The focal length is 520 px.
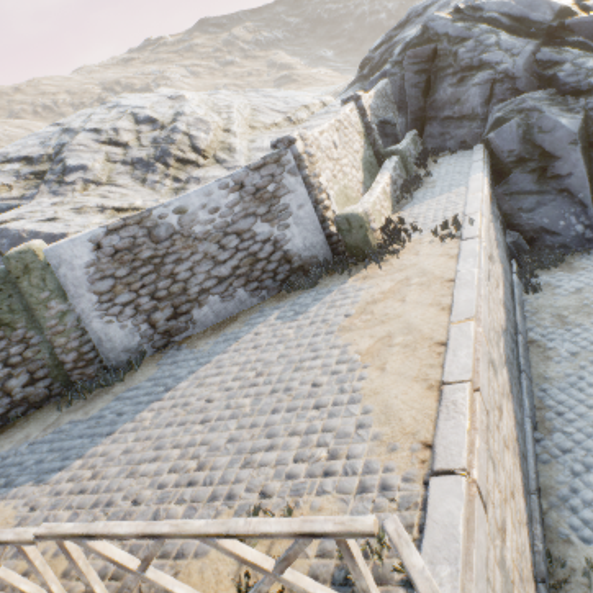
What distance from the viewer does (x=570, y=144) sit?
1460 centimetres

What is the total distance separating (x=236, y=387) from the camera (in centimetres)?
912

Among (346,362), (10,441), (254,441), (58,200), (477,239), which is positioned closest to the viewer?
(254,441)

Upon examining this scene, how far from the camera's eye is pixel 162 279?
11578mm

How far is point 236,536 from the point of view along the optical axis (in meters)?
4.43

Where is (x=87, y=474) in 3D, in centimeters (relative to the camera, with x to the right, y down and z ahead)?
(-314, 261, 864)

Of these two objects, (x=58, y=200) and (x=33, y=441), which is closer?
(x=33, y=441)

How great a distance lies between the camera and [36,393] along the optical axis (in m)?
11.7

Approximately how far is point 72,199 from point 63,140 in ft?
22.3

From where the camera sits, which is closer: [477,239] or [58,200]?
[477,239]

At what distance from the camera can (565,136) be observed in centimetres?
1461

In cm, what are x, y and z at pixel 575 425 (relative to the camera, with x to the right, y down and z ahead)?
(516, 230, 980)

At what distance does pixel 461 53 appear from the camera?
16877mm

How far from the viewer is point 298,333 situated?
997cm

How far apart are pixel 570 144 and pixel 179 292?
1187cm

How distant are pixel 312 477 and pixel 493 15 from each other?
17436 millimetres

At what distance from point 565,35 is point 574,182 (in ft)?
18.1

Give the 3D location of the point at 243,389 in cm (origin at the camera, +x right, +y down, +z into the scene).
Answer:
(-85, 144, 898)

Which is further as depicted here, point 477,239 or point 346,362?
point 477,239

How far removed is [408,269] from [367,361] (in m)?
3.05

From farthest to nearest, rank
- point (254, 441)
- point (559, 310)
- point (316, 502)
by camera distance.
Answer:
point (559, 310) → point (254, 441) → point (316, 502)

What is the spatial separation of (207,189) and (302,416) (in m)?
5.75

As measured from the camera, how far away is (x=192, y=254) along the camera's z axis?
11.6m
